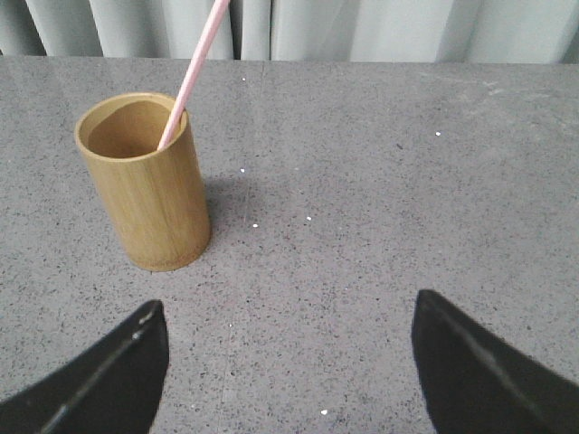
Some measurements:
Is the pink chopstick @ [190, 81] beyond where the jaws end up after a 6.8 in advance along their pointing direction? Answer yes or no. yes
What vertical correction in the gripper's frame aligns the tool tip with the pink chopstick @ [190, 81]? up: 43 mm
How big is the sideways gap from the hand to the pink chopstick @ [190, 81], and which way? left: 73 mm
